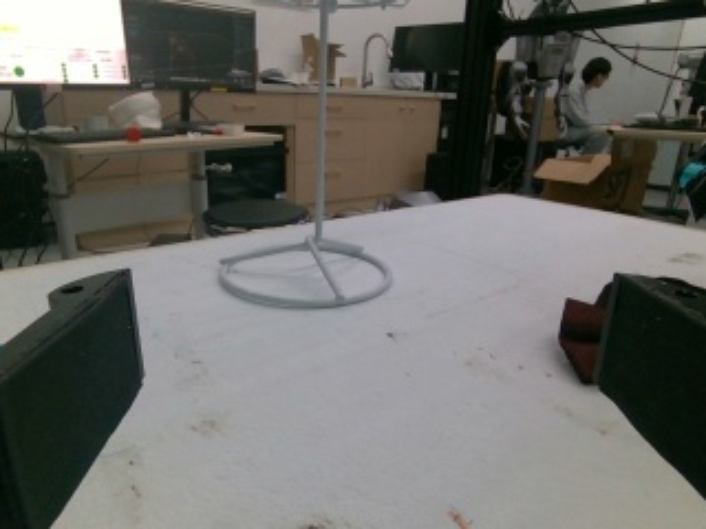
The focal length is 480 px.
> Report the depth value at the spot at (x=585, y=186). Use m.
Roughly 2.251 m from the viewpoint.
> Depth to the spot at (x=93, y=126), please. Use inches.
Somewhere near 61.7 in.
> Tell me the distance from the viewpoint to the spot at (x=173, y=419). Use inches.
About 8.2 in.
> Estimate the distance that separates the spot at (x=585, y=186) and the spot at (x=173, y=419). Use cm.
Estimated: 237.7 cm.
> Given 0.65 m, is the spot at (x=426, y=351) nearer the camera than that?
yes
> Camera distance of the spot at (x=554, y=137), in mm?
Its depth is about 3828 mm.
